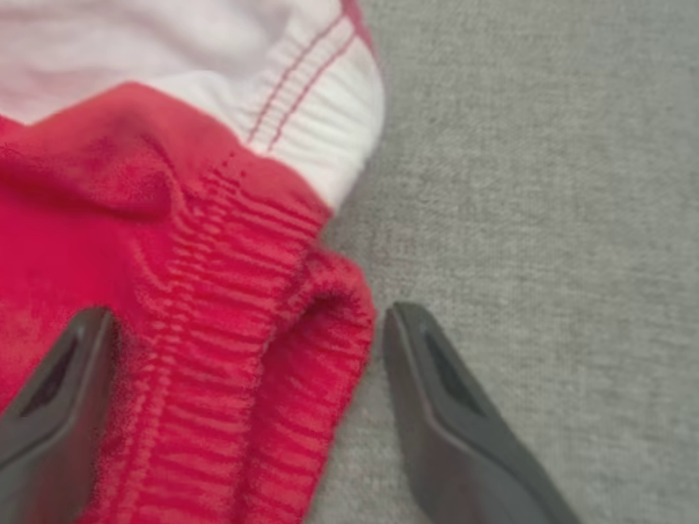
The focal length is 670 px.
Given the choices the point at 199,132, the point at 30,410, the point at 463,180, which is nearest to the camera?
the point at 30,410

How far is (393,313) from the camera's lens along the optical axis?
0.101m

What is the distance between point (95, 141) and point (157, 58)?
0.69 inches

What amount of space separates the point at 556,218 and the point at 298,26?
53 millimetres

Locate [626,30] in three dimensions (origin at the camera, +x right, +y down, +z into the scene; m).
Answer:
(0.056, -0.048, 0.148)

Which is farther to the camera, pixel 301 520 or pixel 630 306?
pixel 630 306

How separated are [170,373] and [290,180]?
32 millimetres

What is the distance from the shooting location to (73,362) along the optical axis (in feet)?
0.276

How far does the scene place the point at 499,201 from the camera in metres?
0.120

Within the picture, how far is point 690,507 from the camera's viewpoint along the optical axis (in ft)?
0.301

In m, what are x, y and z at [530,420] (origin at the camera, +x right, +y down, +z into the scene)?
(0.025, 0.022, 0.098)

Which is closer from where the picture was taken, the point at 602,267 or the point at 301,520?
the point at 301,520

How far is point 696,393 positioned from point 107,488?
0.268 ft

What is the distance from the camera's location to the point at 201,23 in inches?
4.07

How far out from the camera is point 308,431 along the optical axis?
0.308 ft

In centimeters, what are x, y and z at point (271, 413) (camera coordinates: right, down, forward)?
(-1.1, 2.2, 9.4)

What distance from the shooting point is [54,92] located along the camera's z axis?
0.112 metres

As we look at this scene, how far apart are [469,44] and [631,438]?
8.6cm

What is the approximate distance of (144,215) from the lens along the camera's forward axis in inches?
4.16

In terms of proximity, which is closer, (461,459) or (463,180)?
(461,459)

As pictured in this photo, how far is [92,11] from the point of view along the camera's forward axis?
10.6 centimetres

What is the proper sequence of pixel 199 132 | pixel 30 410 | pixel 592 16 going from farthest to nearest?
pixel 592 16 > pixel 199 132 > pixel 30 410

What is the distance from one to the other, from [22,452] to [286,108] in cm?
6.0
